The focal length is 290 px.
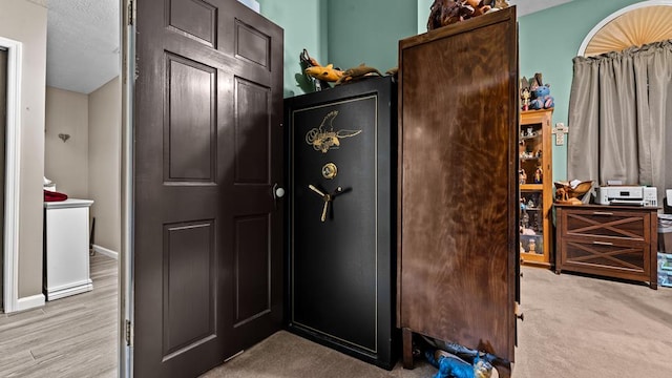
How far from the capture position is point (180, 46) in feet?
4.45

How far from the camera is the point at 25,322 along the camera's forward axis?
215 cm

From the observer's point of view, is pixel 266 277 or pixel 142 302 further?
pixel 266 277

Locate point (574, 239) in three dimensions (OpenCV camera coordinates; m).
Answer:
(2.59, 0.55, 3.10)

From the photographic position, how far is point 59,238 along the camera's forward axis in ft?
8.89

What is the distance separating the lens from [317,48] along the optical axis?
2457mm

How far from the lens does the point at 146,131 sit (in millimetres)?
1246

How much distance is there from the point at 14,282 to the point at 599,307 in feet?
15.7

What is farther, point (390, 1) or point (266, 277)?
point (390, 1)

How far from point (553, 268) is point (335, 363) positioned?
3.11 meters

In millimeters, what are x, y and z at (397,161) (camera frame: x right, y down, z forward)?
(327, -148, 1523)

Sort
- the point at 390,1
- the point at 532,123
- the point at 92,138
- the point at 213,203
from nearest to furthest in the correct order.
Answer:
the point at 213,203, the point at 390,1, the point at 532,123, the point at 92,138

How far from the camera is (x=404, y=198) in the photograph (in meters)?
1.47

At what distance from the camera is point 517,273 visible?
1495 mm

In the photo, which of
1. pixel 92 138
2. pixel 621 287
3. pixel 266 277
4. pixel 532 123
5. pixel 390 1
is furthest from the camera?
pixel 92 138

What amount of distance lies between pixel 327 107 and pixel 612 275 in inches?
133

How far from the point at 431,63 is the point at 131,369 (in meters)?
1.91

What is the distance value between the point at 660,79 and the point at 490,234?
140 inches

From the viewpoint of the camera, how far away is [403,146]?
58.1 inches

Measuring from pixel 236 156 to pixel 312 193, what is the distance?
50 centimetres

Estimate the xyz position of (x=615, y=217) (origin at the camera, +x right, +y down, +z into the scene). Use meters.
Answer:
(2.83, 0.29, 2.89)

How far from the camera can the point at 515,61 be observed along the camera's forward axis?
3.94 feet

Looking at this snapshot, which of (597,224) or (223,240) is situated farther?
(597,224)
